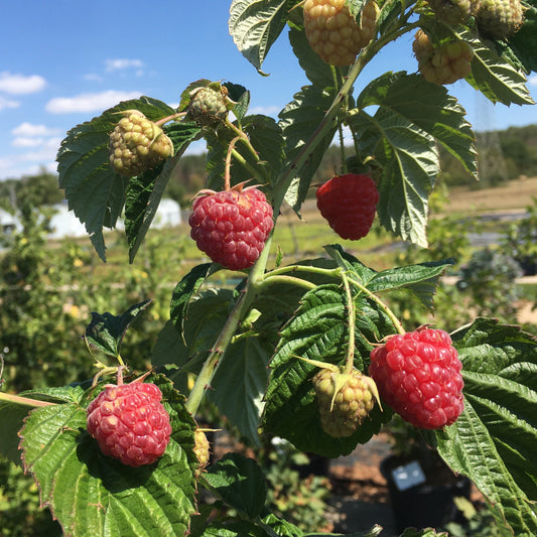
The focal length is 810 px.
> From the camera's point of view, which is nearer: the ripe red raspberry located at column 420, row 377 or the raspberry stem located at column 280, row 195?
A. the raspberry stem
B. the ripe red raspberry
B
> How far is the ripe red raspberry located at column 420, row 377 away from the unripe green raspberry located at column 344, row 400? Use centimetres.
2.0 centimetres
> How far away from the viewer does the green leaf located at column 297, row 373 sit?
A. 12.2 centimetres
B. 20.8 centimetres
B
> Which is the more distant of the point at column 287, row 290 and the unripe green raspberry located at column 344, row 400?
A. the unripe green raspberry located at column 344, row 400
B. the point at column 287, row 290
B
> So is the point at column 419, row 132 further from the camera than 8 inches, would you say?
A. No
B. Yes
B
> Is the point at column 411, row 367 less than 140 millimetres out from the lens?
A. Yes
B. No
B
